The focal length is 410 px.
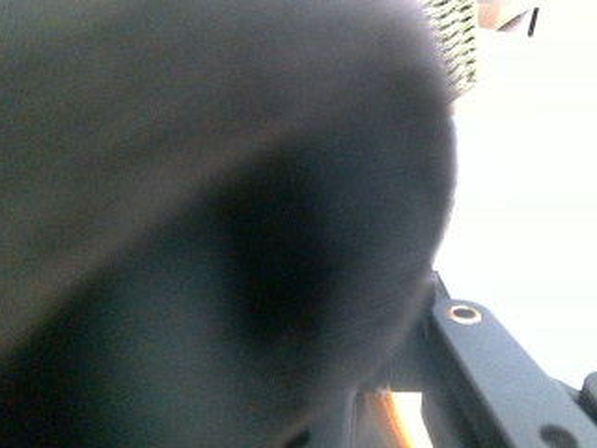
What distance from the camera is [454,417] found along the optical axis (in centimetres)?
6.2

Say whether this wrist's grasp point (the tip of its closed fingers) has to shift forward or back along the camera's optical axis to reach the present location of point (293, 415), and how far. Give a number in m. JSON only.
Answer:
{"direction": "back", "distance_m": 0.056}

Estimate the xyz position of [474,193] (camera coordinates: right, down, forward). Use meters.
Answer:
(0.128, -0.022, 0.284)

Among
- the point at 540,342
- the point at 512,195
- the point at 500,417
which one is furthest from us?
the point at 512,195

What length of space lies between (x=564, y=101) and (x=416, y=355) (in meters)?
0.339

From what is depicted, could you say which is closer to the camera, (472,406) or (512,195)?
(472,406)

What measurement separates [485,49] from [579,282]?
304 millimetres

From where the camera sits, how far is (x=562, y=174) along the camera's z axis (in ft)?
0.880

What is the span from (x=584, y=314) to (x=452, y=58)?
242mm

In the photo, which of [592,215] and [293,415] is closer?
[293,415]

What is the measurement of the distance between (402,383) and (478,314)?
0.020 metres

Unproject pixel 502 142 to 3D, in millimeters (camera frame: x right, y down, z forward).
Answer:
(163, -65, 309)

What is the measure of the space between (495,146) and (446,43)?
100 mm

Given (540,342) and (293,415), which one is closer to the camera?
(293,415)

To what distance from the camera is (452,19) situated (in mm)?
323

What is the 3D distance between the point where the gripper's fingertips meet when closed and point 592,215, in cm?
21.0

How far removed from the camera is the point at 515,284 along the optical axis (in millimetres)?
223

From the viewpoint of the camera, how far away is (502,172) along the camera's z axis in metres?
0.288

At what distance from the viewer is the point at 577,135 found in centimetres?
28.9

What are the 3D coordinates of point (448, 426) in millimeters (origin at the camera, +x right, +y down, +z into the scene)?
(24, 32, 63)

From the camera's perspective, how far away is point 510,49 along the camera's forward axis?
0.401 metres

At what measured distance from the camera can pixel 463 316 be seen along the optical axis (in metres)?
0.070

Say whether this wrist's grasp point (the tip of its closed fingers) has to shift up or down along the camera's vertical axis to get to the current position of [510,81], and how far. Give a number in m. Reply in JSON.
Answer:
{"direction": "up", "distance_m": 0.140}

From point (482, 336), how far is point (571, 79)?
0.373m

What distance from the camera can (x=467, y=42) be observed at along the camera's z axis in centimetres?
34.2

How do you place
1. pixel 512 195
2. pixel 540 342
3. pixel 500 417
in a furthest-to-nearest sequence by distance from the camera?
pixel 512 195, pixel 540 342, pixel 500 417

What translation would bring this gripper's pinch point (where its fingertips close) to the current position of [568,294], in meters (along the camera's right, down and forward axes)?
(0.129, 0.032, 0.098)
